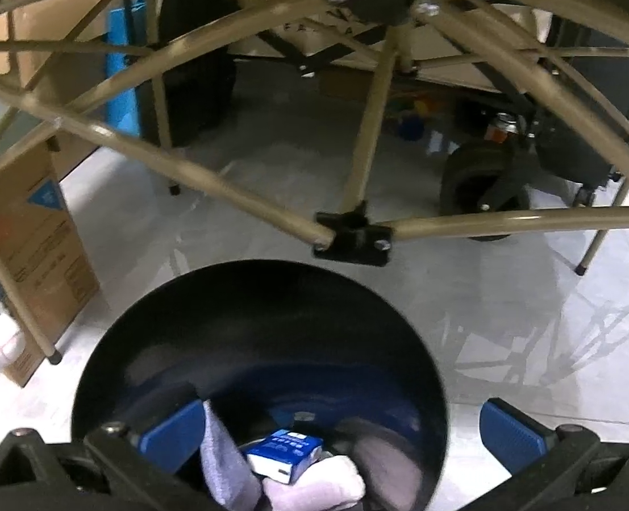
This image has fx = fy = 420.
[INFO] measured depth of point [184, 23]: 62.5 centimeters
[INFO] est. distance point [406, 136] to point [238, 103]: 49.0 centimeters
[INFO] point [206, 97] depth value: 82.5 centimeters
[INFO] point [238, 407] depth (from camera): 40.5 centimeters
[INFO] camera range to point [291, 510]: 37.3 centimeters
[INFO] point [195, 89] distance to camera: 75.2 centimeters
[INFO] viewer distance to point [406, 136]: 104.0 centimeters
[INFO] point [206, 97] / point [291, 510] distance: 77.0 centimeters
